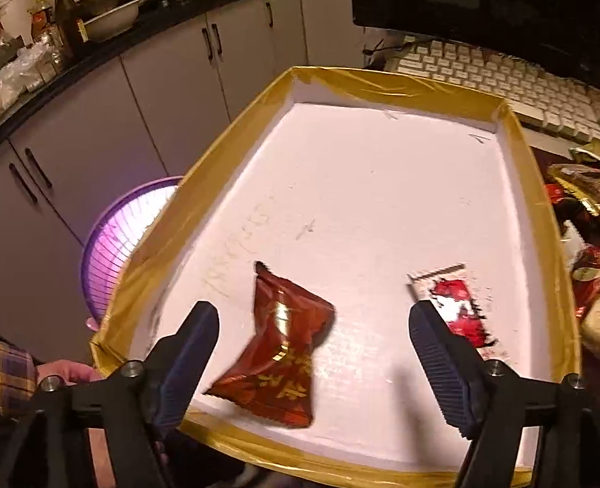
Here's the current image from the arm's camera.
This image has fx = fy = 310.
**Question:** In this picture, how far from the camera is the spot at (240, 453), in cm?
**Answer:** Estimated at 9.1 cm.

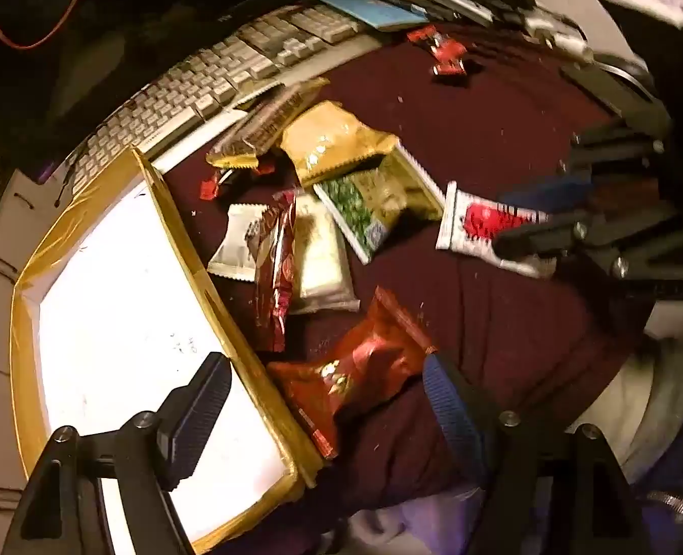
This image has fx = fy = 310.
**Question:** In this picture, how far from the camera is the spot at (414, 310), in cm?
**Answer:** Estimated at 15.1 cm.

